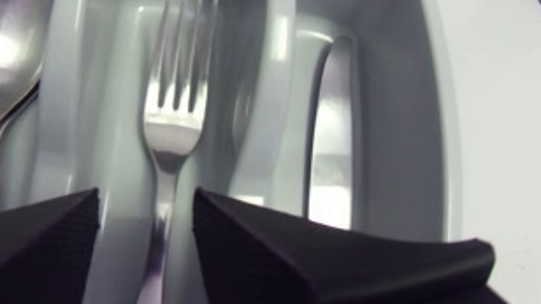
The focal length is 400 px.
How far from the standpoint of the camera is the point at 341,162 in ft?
0.557

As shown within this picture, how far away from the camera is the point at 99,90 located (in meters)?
0.133

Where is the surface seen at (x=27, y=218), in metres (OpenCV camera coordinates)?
(-0.044, 0.014, 0.063)

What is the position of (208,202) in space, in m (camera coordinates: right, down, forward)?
(-0.015, 0.012, 0.097)

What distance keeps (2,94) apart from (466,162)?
0.746 feet

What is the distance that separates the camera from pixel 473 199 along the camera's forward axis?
0.202 metres

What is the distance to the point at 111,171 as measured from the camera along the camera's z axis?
138 millimetres

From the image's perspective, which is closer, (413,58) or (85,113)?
(85,113)

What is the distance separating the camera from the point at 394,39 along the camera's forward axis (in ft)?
0.516

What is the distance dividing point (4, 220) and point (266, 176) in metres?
0.087

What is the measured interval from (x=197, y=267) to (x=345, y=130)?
8.4 centimetres

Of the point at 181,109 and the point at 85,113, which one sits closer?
the point at 85,113

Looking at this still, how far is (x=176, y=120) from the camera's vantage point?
0.147 meters

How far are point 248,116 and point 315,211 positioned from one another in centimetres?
5.6

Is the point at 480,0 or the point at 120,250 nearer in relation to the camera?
the point at 120,250

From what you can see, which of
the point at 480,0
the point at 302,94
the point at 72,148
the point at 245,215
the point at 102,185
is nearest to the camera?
the point at 245,215

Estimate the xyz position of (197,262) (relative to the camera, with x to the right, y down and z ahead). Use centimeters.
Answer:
(-2.5, 4.1, 14.0)

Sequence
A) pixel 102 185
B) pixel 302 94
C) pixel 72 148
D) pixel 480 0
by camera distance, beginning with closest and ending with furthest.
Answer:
pixel 72 148 → pixel 102 185 → pixel 302 94 → pixel 480 0

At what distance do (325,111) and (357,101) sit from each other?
0.017 meters

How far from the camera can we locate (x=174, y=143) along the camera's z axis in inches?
5.75

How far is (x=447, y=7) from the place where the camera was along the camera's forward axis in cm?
23.2

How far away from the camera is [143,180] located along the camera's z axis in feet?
0.464

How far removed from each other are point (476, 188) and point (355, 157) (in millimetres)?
90
